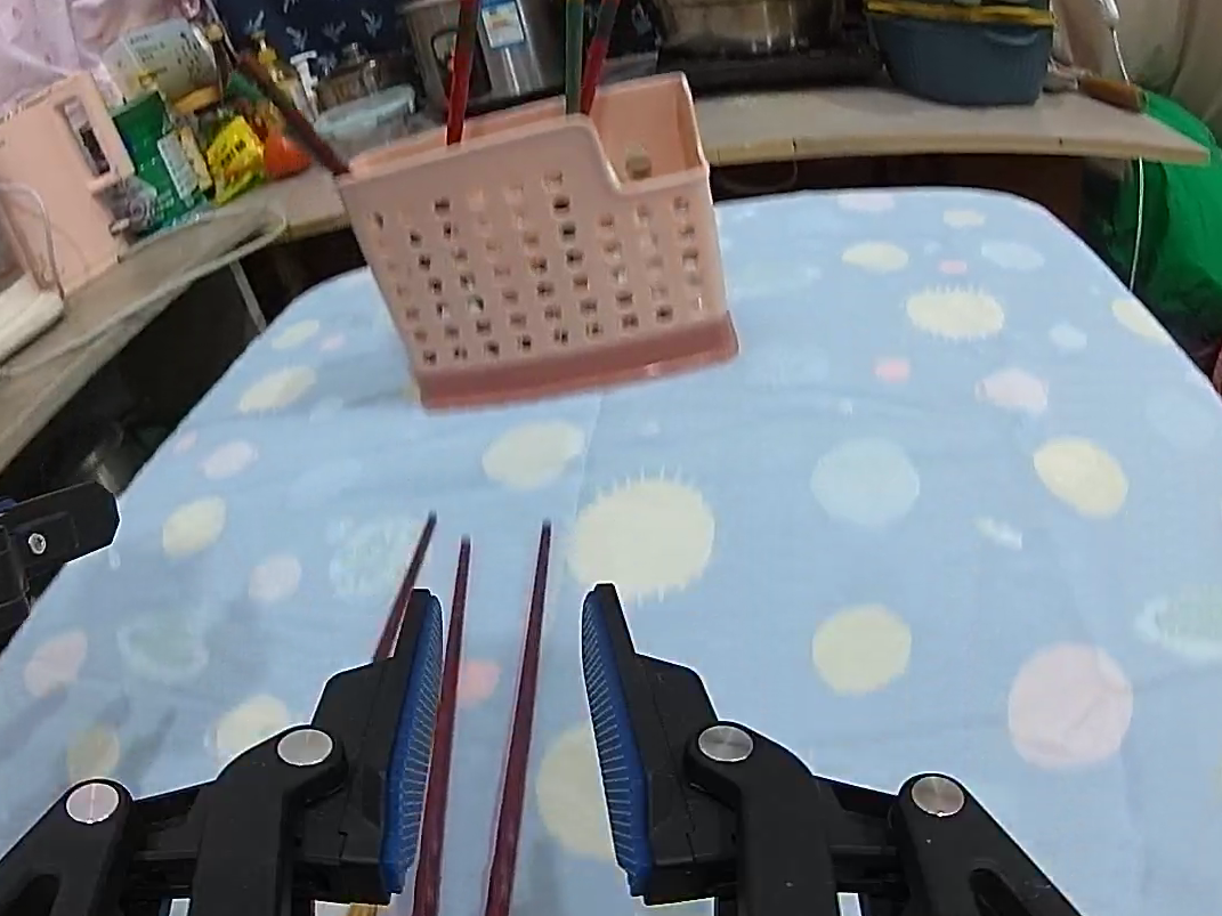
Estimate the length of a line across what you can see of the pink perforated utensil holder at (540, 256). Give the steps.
Actual size ≈ 17.6 cm
Opposite edges: (380, 287), (713, 212)
Size in the image = √((713 − 380)² + (287 − 212)²) = 341 px
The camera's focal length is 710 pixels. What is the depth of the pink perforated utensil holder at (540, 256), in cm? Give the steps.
Depth = focal length × actual size ÷ size in the image = 710 × 17.6 ÷ 341 = 36.6 cm
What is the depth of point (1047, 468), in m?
0.24
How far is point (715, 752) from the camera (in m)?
0.07
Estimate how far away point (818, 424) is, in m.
0.30
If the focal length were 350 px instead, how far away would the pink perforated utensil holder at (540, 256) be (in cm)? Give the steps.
Depth = focal length × actual size ÷ size in the image = 350 × 17.6 ÷ 341 = 18.1 cm
